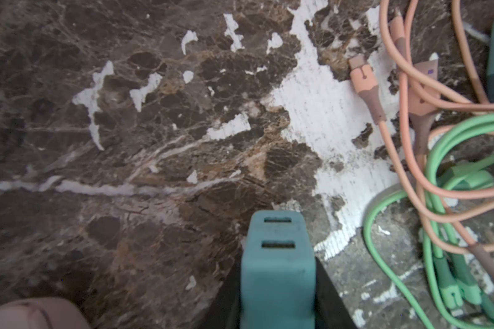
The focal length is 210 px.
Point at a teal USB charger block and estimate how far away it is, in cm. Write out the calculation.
Pixel: (278, 267)
Edges: (241, 272), (316, 274)
Size in pixels = sqrt((316 - 241)**2 + (274 - 272)**2) = 75 px
Actual size ~ 2.5 cm
Distance = focal length * actual size / size in pixels = 210 * 2.5 / 75 = 7.0 cm
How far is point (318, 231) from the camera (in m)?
0.12
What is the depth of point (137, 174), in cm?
11.0
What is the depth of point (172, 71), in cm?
11.3
